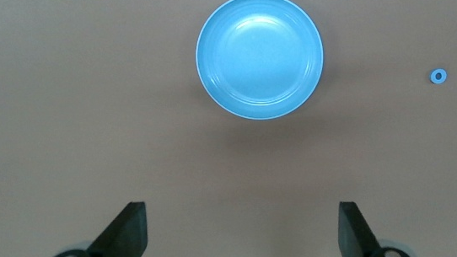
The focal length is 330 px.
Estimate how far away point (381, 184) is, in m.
0.570
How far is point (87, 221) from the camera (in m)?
0.600
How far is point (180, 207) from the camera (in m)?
0.591
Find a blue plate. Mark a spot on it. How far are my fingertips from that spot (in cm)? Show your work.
Where the fingertips would meet: at (243, 208), depth ≈ 16.4 cm
Blue plate: at (260, 48), depth ≈ 52.0 cm
Ahead = object depth − fingertip depth = 52.0 − 16.4 = 35.6 cm
Right of the fingertips ≈ 0.4 cm
Down from the fingertips ≈ -12.1 cm
Total distance = √(ahead² + right² + down²) = √(35.6² + 0.4² + (-12.1)²) = 37.6 cm
